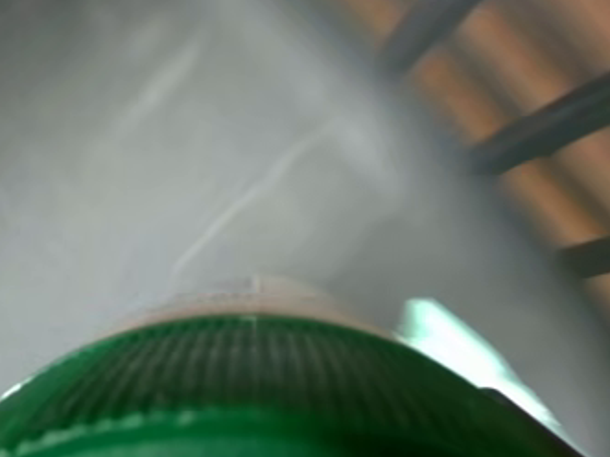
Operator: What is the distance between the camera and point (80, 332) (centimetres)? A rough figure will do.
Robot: 14 centimetres
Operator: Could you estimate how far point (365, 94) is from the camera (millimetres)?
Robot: 158 millimetres
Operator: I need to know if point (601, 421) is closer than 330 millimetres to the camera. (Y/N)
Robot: Y
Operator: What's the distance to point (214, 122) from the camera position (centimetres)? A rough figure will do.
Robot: 15 centimetres
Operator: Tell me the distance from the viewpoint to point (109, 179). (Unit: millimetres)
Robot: 148 millimetres
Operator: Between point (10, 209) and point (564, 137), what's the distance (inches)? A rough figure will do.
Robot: 5 inches
